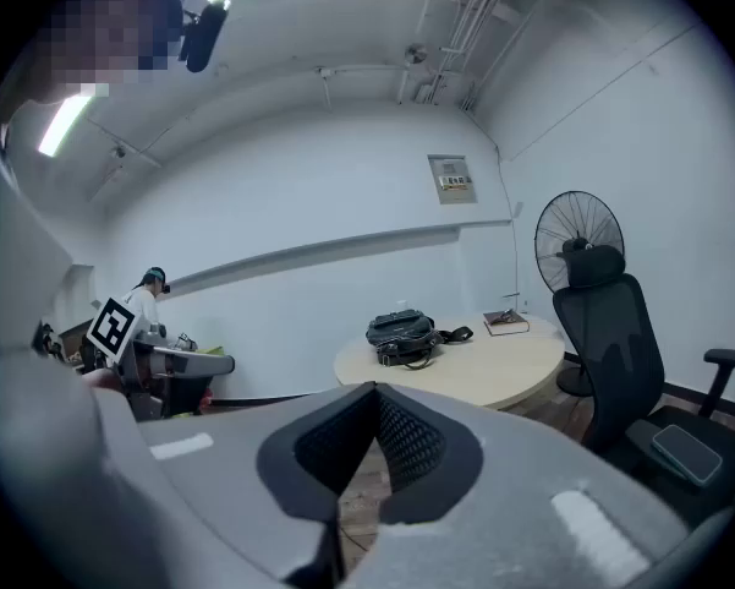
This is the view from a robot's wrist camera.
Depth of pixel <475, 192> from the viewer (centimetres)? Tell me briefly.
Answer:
From the viewpoint of this photo, pixel <475, 192> is 156.6 centimetres away.
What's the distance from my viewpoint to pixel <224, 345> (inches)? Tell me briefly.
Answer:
From the lens, pixel <224, 345> is about 62.5 inches away.
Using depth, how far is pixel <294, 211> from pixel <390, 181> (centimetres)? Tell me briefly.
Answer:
In the real scene, pixel <294, 211> and pixel <390, 181> are separated by 89.5 centimetres, point to point.
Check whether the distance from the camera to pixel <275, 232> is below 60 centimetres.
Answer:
No
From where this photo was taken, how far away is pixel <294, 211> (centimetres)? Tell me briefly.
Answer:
Pixel <294, 211> appears at a camera distance of 147.1 centimetres.
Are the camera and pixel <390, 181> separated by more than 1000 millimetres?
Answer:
Yes
